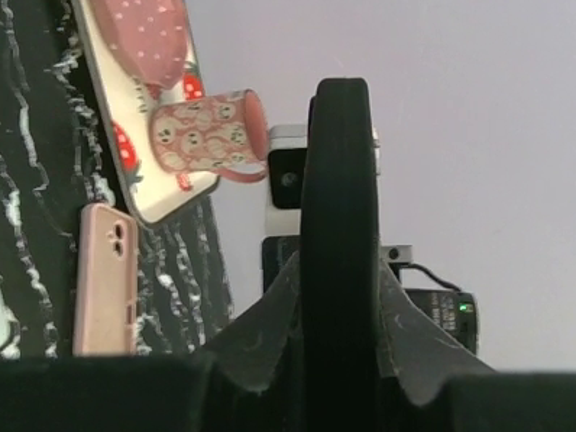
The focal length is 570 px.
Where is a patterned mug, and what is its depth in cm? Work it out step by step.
Pixel: (210, 134)
Endpoints: (204, 97), (214, 173)
Span in the image = sqrt((214 - 204)**2 + (173 - 97)**2) = 77 px
Physical span ~ 9.0 cm
Distance from the camera = focal length * physical span / span in the image = 570 * 9.0 / 77 = 66.6 cm
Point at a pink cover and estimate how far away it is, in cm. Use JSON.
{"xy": [107, 280], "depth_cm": 53.4}
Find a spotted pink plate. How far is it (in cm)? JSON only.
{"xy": [136, 0], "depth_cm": 64.3}
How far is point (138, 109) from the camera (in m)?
0.64
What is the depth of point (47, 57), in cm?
49.9
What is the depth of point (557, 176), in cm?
81.8
